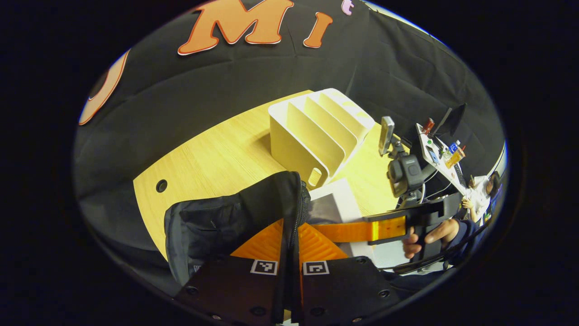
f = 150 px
Between the spot at pixel [218, 206] and the spot at pixel [293, 80], the one closer to the camera is the spot at pixel [218, 206].
Between the spot at pixel [369, 75] and the spot at pixel [316, 157], the one closer to the camera is the spot at pixel [316, 157].
Between the spot at pixel [292, 242] and the spot at pixel [203, 227], the one closer to the camera is the spot at pixel [292, 242].
The spot at pixel [305, 103] is at a depth of 433mm.
The spot at pixel [293, 80] lies at a distance from the spot at pixel [218, 206] of about 722mm.
